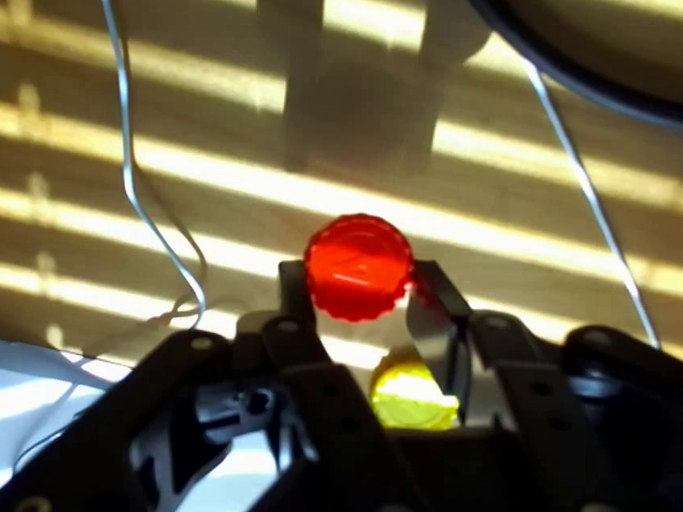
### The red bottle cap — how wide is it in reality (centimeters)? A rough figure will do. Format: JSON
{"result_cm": 3}

